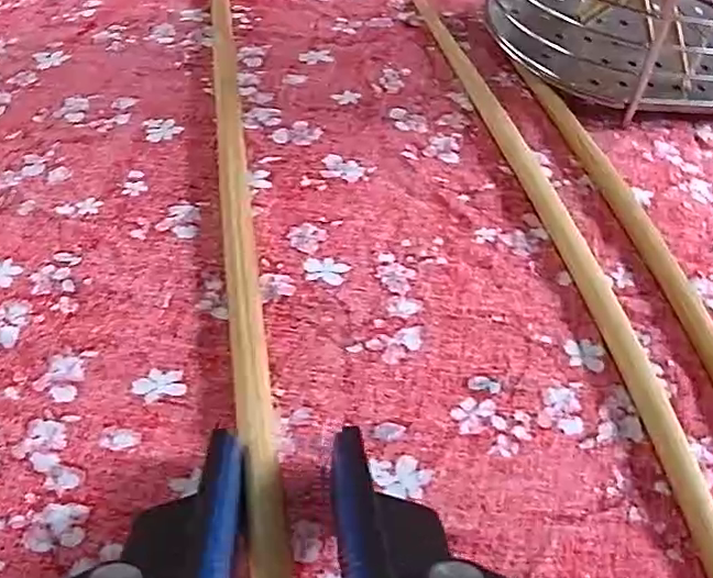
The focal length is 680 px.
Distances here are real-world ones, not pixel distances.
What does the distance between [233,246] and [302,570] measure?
77mm

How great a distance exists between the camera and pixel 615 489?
131 mm

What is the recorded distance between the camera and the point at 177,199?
6.71 inches

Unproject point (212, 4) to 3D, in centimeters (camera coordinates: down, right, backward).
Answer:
(-10.6, -5.2, -23.3)

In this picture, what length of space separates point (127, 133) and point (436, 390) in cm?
11.5

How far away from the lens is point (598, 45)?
21.8cm

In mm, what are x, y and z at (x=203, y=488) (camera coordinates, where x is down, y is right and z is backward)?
(31, -23, -99)

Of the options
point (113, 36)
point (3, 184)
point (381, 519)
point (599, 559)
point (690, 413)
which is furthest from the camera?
point (113, 36)

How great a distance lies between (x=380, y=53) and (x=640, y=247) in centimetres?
10.9

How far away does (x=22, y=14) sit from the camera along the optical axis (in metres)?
0.227

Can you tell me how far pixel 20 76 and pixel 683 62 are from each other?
229mm

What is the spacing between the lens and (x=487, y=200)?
0.180 m

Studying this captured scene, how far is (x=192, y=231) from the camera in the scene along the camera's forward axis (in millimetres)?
165

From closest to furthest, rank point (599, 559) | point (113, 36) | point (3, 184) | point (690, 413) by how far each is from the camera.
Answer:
point (599, 559) < point (690, 413) < point (3, 184) < point (113, 36)

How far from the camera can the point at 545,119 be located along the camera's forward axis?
0.684ft

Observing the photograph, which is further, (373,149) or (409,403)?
(373,149)

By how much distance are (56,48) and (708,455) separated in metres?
0.235

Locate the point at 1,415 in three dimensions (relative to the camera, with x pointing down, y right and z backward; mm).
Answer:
(27, -73, -126)

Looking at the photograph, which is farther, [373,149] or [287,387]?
[373,149]

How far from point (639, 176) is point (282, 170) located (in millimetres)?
109

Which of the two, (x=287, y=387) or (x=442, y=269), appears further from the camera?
(x=442, y=269)

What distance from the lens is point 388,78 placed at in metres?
0.215

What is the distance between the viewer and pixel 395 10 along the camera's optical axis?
0.243 m
